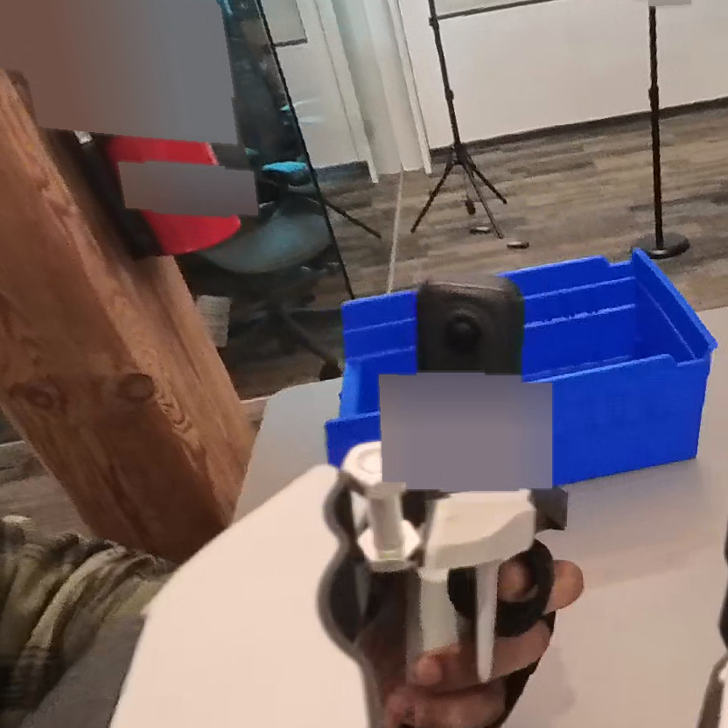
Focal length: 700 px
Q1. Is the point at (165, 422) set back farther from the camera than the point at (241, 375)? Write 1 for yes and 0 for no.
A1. 0

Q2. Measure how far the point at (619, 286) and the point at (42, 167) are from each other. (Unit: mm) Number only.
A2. 521

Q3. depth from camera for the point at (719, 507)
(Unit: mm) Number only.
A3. 460

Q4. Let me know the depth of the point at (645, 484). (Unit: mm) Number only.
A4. 508

